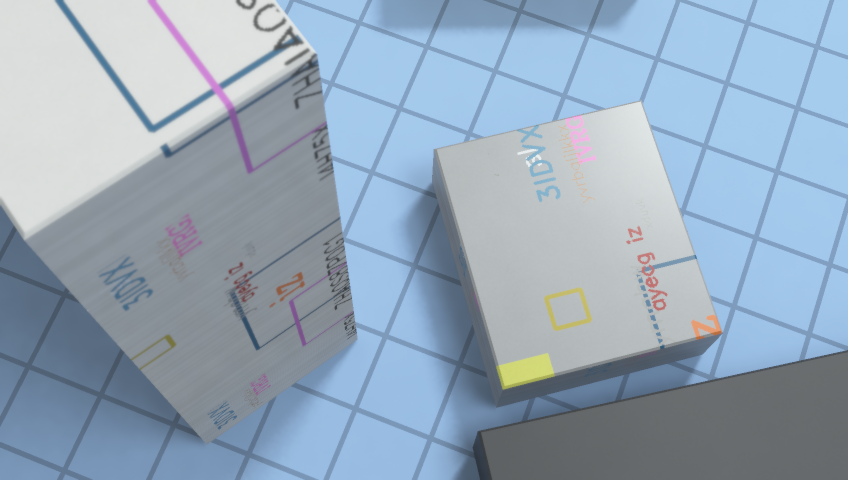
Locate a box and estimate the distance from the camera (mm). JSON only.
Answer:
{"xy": [572, 253], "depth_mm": 402}

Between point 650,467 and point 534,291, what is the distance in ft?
0.216

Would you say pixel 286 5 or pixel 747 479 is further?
pixel 286 5

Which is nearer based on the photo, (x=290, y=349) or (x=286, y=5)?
(x=290, y=349)

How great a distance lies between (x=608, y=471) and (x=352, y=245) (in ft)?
0.396

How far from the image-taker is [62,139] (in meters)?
0.218

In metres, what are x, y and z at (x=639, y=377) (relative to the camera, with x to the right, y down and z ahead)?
(0.073, 0.047, 0.420)

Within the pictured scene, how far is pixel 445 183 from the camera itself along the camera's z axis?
40.9 cm

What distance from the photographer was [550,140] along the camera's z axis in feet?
1.360

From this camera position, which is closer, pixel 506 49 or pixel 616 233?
pixel 616 233

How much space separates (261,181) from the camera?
257 mm

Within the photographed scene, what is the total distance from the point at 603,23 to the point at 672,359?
0.432 feet

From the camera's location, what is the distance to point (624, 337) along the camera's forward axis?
39.3cm

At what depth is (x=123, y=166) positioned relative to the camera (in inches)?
8.51

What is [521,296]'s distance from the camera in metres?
0.397

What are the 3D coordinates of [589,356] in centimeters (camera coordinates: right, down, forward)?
(5.2, 3.7, 39.0)

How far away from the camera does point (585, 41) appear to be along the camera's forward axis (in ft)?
1.513

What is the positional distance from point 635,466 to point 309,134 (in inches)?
7.00
